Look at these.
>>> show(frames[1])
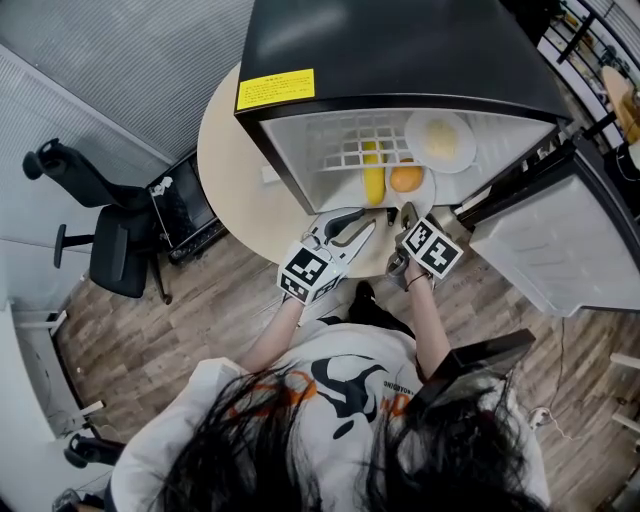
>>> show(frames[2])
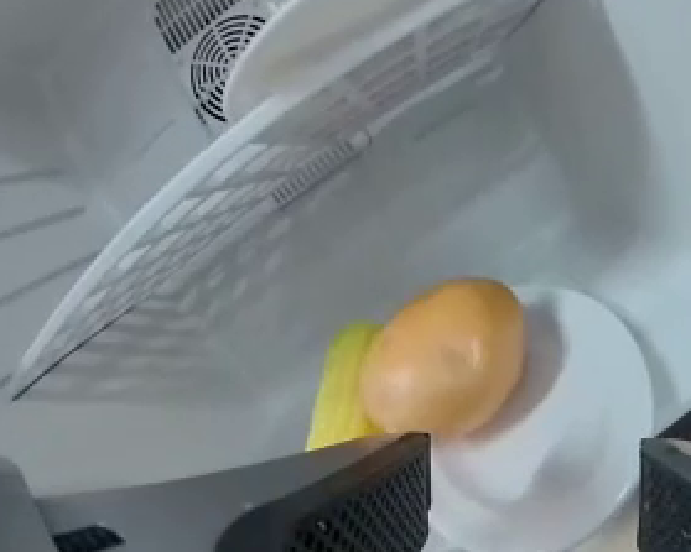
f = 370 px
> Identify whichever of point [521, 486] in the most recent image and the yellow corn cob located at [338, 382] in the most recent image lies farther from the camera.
the yellow corn cob located at [338, 382] in the most recent image
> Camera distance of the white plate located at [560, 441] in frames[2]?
12.5 cm
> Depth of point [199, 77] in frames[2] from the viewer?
28.8 cm
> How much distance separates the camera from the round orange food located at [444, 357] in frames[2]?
14.4 cm
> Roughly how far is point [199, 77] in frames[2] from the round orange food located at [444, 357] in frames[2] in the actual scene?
27.8 cm
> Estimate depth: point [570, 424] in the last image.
12.6 cm
